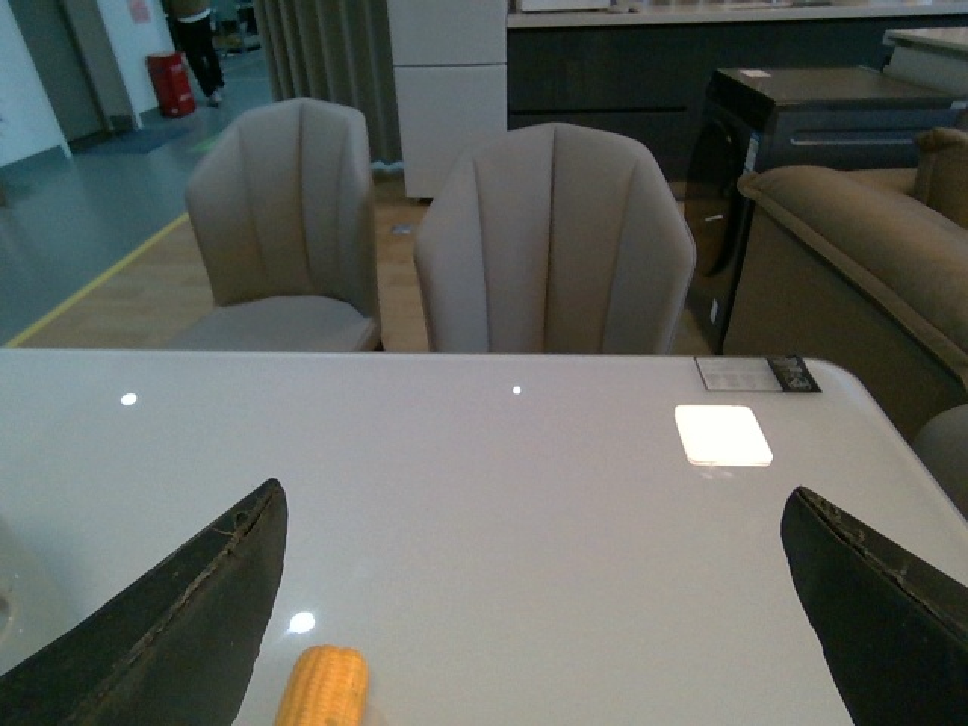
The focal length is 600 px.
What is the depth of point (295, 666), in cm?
40.0
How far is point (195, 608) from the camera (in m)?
0.07
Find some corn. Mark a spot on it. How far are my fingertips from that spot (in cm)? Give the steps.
Where the fingertips would meet: pixel (531, 505), depth ~ 10.0 cm
Corn: pixel (324, 694), depth ~ 37.0 cm
Ahead = object depth - fingertip depth = 37.0 - 10.0 = 27.0 cm
Right of the fingertips ~ -10.7 cm
Down from the fingertips ~ 17.8 cm
Distance = sqrt(ahead**2 + right**2 + down**2) = sqrt(27.0**2 + (-10.7)**2 + 17.8**2) = 34.1 cm
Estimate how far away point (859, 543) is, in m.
0.08
